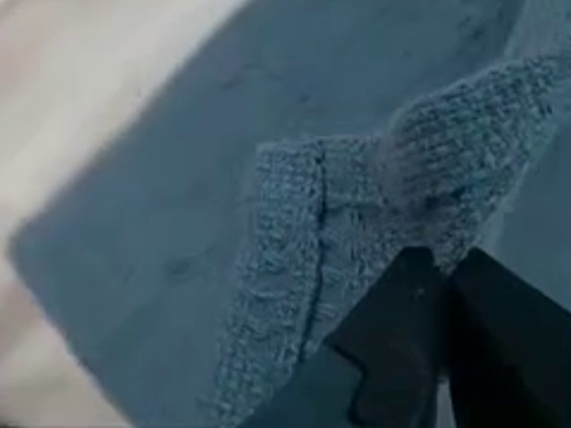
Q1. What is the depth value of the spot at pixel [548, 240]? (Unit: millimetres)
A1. Roughly 307 mm.

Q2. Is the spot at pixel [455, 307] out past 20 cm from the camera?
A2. nope

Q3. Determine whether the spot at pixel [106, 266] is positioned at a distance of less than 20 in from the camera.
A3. yep

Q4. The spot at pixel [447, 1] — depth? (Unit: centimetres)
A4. Somewhere near 30.4 cm.

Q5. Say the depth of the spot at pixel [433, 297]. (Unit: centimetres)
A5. Roughly 8.6 cm from the viewpoint.

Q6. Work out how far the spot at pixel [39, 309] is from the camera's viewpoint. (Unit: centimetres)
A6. That's 29.9 cm.

